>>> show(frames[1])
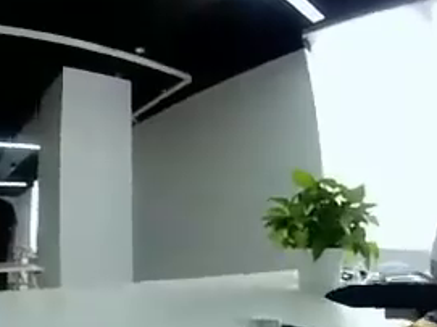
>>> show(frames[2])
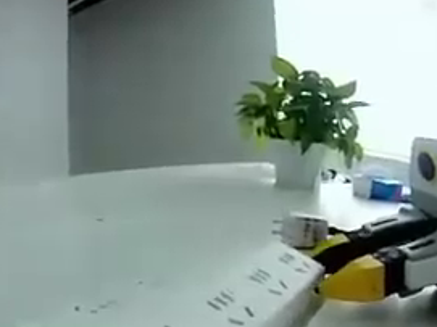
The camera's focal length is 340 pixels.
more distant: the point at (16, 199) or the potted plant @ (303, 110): potted plant @ (303, 110)
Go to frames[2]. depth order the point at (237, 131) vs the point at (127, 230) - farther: point at (237, 131)
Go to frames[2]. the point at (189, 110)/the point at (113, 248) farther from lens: point at (189, 110)
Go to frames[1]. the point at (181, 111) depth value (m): 3.79
